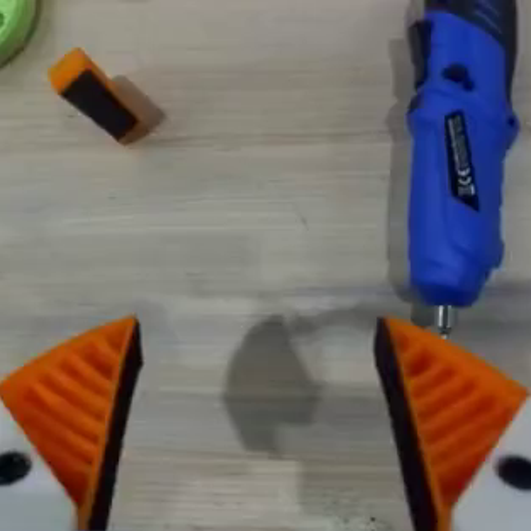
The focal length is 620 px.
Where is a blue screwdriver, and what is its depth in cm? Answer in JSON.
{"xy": [462, 117], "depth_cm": 31.0}
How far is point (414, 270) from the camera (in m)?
0.318
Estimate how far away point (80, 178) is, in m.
0.382
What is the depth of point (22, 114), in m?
0.388
